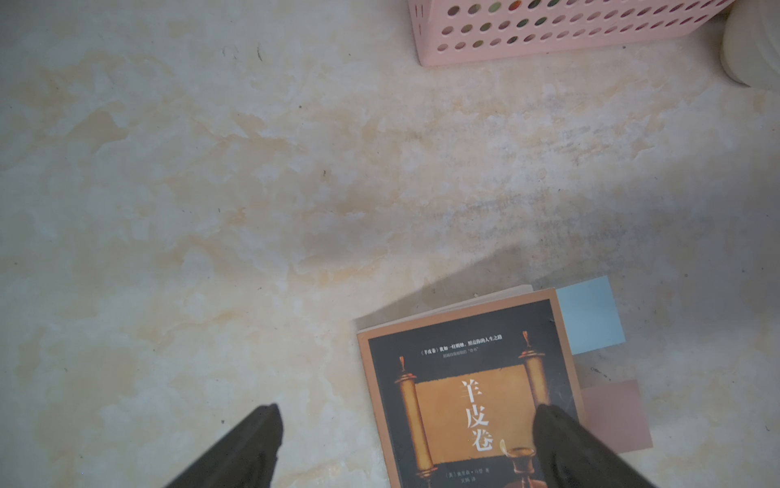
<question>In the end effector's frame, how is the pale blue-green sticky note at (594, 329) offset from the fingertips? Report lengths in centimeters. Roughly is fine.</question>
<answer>The gripper should go 16 cm right, 6 cm down and 11 cm forward.</answer>
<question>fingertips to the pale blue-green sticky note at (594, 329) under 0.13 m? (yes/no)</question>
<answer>no</answer>
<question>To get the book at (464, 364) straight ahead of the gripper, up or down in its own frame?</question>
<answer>To aim directly at the book at (464, 364), the end effector must shift, in its own frame, down.</answer>
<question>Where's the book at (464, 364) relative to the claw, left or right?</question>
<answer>Right, I think.</answer>
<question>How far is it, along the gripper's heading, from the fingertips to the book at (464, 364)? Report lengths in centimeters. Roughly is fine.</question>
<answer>Approximately 7 cm.</answer>
